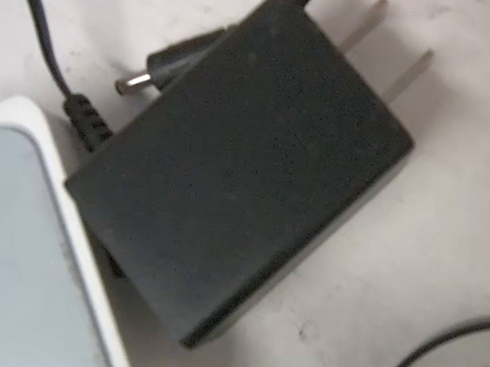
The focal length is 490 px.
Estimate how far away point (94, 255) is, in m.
0.084
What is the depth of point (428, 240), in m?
0.101
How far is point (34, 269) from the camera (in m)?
0.082
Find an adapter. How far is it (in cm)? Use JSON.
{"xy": [268, 141], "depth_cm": 8.0}
